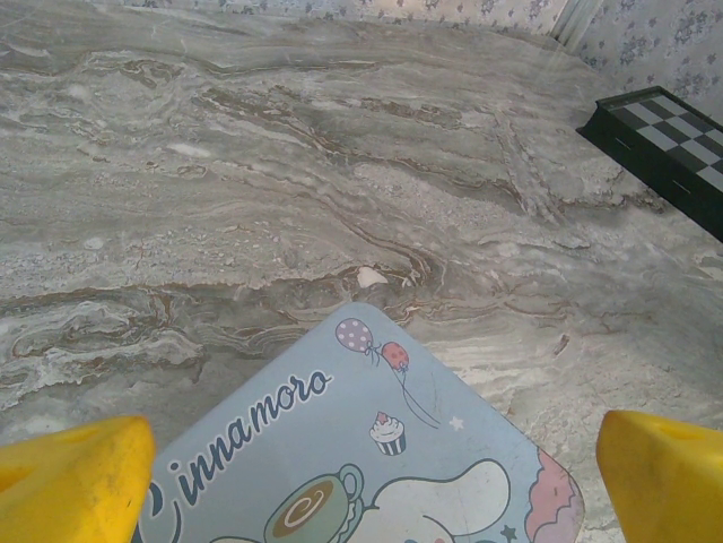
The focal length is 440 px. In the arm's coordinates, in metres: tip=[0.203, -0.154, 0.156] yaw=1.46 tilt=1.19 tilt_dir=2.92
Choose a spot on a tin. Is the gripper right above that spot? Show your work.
Tin: at (373, 454)
Spot straight below the gripper: (316, 517)
Offset right in the picture ≈ 0.019 m
Offset up in the picture ≈ 0.022 m
Picture right, in the arm's axes = (cos(yaw), sin(yaw)) = (cos(1.46), sin(1.46)) = (0.111, 0.994)
Picture up, in the arm's axes = (-sin(yaw), cos(yaw)) = (-0.994, 0.111)
Move = offset right · picture right + offset up · picture up = 0.019 · (0.111, 0.994) + 0.022 · (-0.994, 0.111) = (-0.020, 0.021) m
Target = tip + move = (0.203, -0.154) + (-0.020, 0.021) = (0.183, -0.133) m
Distance to move = √((-0.020)² + 0.021²) = 0.029 m
Lined up (within 0.02 m)? 0.029 ≥ 0.02, so no
